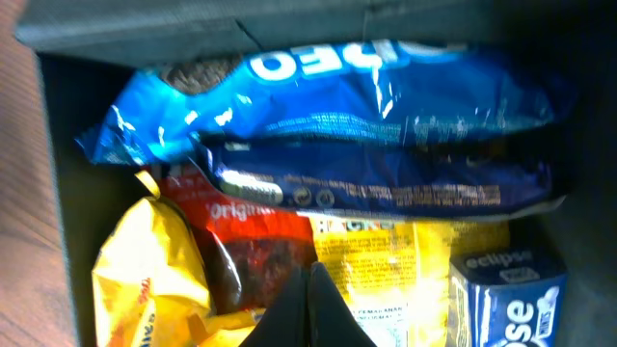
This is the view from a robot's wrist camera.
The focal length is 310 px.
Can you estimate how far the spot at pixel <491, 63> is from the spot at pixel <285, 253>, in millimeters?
approx. 121 millimeters
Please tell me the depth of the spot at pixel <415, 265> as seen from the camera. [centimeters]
approx. 14.5 centimeters
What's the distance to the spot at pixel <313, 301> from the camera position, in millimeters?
approx. 72 millimeters
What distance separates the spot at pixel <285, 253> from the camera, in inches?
approx. 5.9 inches
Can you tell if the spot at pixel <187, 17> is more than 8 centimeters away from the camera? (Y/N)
Y
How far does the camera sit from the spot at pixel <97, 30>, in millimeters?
approx. 105 millimeters
